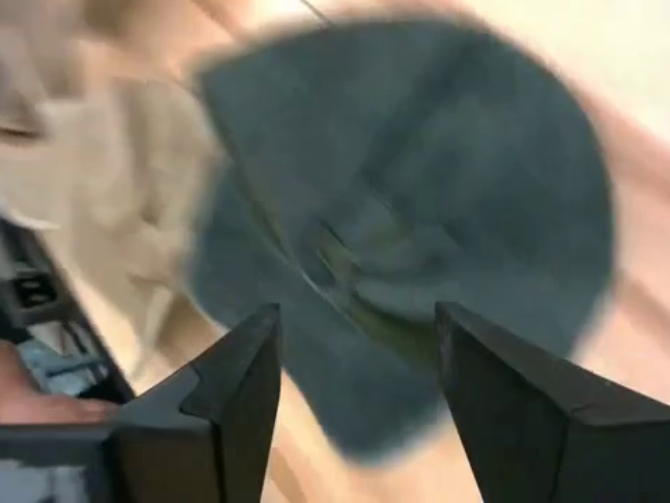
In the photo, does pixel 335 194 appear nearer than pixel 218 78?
Yes

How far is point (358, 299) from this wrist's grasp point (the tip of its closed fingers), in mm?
153

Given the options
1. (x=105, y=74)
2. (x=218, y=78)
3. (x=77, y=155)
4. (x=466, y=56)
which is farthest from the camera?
(x=77, y=155)

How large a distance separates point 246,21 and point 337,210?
0.129 m

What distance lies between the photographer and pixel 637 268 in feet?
0.602

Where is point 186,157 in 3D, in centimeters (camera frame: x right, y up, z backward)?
(-10.8, 6.8, -32.5)

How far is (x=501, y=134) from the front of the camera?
20.4cm

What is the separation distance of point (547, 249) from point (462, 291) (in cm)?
4.4

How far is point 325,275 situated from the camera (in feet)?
0.893

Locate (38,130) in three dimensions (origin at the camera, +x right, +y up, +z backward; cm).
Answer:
(-29.4, 12.0, -43.8)

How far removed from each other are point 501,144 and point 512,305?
0.241 feet

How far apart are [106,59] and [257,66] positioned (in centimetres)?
16.7

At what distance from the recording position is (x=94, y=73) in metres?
0.374

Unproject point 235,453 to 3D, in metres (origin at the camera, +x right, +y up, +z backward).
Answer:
(-0.015, -0.030, -0.068)

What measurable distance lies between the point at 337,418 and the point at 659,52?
0.241 metres

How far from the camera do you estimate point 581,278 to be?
196 mm

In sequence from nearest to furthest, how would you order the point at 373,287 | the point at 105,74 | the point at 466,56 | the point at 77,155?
1. the point at 466,56
2. the point at 373,287
3. the point at 105,74
4. the point at 77,155

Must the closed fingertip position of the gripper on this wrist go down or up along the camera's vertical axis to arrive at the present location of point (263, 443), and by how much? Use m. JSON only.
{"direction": "down", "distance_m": 0.019}

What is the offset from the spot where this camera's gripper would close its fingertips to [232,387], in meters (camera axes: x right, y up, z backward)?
(-0.023, -0.002, 0.043)

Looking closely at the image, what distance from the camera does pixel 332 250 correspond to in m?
0.267

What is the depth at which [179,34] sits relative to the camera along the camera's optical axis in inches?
12.13

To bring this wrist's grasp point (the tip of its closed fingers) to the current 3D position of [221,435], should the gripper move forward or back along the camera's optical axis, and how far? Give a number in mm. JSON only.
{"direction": "back", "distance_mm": 48}

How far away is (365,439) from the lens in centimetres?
27.2

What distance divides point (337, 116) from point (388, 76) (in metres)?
0.037

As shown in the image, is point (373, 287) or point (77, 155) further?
point (77, 155)

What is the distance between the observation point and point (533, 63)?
192 millimetres
